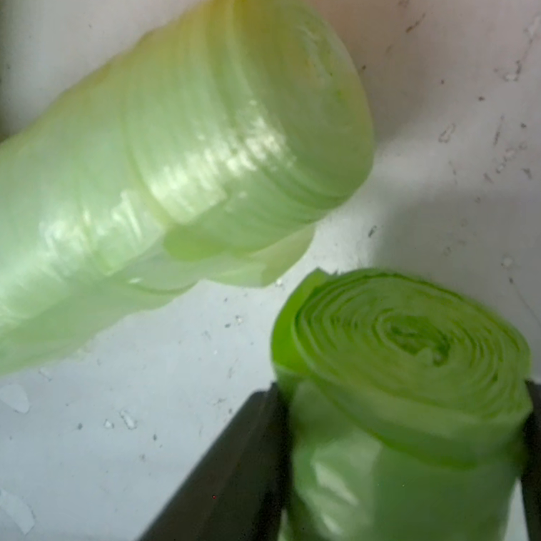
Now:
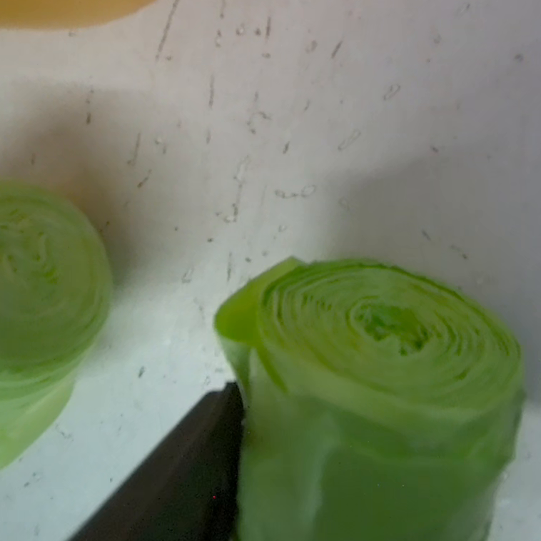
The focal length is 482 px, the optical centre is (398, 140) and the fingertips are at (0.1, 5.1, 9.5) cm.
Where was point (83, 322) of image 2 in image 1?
[363, 153]
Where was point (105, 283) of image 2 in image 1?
[370, 126]
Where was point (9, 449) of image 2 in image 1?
[272, 269]
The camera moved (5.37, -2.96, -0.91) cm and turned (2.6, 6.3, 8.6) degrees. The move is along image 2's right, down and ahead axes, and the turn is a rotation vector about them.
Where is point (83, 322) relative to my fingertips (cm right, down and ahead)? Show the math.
Same point in image 1: (363, 153)
Lens distortion: small
Corrected for the turn = (363, 153) rotated by (-2.6, -6.3, -8.6) degrees = (313, 184)
Parallax in x = 313 - 83 = 230 px
Pixels from centre = 313 - 398 = -85 px
Depth = (focal length × move right - pixels from centre × move ahead) / parallax = (482 × 5.37 - (-85) × (-0.91)) / 230 = (2588.34 - 77.35) / 230 = 2510.99 / 230 = 10.9 cm
Right of the camera ≈ -7.1 cm
Down from the camera ≈ 3.8 cm
Offset = (right, down, depth) - fingertips = (-7.1, 3.8, 10.9) - (0.1, 5.1, 9.5) = (-7.2, -1.3, 1.4) cm
Between the fingers? no
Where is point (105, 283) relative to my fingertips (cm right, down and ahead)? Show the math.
Same point in image 1: (370, 126)
Lens distortion: small
Corrected for the turn = (370, 126) rotated by (-2.6, -6.3, -8.6) degrees = (316, 156)
Parallax in x = 316 - 105 = 211 px
Pixels from centre = 316 - 398 = -82 px
Depth = (focal length × move right - pixels from centre × move ahead) / parallax = (482 × 5.37 - (-82) × (-0.91)) / 211 = (2588.34 - 74.62) / 211 = 2513.72 / 211 = 11.9 cm
Right of the camera ≈ -7.2 cm
Down from the camera ≈ 3.3 cm
Offset = (right, down, depth) - fingertips = (-7.2, 3.3, 11.9) - (0.1, 5.1, 9.5) = (-7.3, -1.8, 2.4) cm
Between the fingers? no
